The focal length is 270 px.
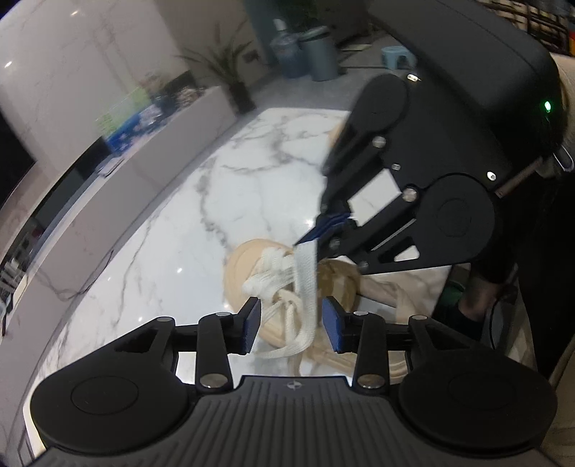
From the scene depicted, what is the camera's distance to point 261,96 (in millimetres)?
1924

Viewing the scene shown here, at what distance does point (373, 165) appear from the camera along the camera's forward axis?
15.3 centimetres

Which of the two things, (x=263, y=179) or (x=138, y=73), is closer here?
(x=263, y=179)

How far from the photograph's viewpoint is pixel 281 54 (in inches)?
71.70

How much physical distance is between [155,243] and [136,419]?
0.509 m

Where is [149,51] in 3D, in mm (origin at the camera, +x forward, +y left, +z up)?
(1228, 922, 1211)

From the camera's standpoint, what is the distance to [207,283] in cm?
38.0

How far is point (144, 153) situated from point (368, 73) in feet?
5.363

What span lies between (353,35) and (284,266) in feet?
10.590

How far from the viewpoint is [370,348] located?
0.082 meters

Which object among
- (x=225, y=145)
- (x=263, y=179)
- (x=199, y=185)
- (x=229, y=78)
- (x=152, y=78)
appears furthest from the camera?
(x=229, y=78)

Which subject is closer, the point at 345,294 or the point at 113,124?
the point at 345,294

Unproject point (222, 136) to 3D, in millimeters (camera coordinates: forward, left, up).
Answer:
(1639, 459, 679)

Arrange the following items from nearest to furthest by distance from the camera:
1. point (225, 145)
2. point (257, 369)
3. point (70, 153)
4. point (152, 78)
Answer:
point (257, 369), point (225, 145), point (70, 153), point (152, 78)

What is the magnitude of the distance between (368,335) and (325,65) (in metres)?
2.059

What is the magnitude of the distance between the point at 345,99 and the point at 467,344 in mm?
1680

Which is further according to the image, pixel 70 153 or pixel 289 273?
pixel 70 153

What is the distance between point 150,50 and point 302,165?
161.3 centimetres

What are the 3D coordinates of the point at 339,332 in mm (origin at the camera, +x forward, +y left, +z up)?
(107, -20, -39)

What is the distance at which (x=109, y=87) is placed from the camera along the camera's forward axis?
114.0cm

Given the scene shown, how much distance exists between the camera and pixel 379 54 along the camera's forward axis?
1.922 meters

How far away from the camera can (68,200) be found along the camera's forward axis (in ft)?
3.971

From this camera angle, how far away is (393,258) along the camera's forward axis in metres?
0.138
